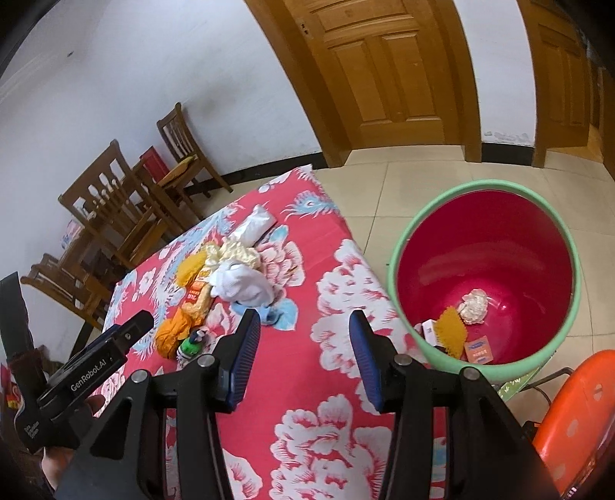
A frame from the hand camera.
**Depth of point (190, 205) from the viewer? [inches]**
approximately 63.9 in

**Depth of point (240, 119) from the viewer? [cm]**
approximately 141.9 cm

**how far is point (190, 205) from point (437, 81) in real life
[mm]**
approximately 1874 mm

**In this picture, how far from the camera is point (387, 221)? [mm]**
approximately 1015 mm

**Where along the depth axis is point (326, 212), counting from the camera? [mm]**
approximately 314 mm

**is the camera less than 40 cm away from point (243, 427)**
yes

